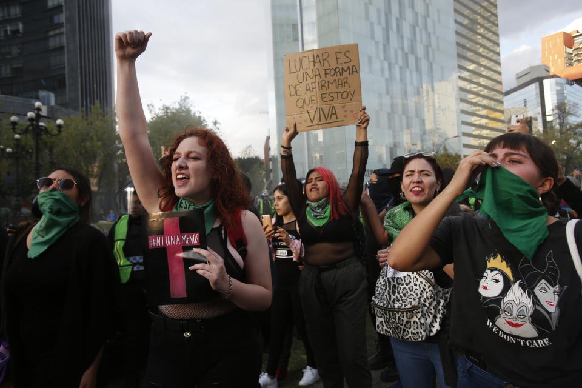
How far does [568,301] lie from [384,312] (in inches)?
55.3

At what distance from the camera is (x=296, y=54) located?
4180mm

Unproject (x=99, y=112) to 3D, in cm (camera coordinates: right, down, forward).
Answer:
(-1653, -702, 3288)

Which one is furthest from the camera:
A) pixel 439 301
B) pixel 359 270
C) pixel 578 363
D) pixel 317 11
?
pixel 317 11

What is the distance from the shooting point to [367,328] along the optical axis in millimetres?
6098

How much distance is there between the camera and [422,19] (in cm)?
6269

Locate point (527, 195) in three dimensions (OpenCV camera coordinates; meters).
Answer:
(0.91, 0.01, 1.48)

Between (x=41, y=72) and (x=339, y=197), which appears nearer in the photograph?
(x=339, y=197)

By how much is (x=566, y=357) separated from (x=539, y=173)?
712 millimetres

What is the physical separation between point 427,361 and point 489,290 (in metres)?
1.25

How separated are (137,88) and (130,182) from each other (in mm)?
2635

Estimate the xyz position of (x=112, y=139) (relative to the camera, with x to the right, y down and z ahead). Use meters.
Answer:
(-15.19, -4.67, 32.47)

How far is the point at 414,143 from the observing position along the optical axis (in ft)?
179

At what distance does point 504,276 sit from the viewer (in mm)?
1538

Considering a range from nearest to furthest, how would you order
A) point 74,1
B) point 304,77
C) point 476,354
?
point 476,354 < point 304,77 < point 74,1

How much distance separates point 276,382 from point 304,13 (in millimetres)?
49358

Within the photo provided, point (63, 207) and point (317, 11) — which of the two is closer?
point (63, 207)

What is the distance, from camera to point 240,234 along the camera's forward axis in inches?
79.4

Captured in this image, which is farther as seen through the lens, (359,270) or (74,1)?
(74,1)

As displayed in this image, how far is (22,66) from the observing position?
212ft

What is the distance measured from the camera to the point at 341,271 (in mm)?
3381

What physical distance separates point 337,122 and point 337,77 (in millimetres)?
496

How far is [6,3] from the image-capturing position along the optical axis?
6419cm
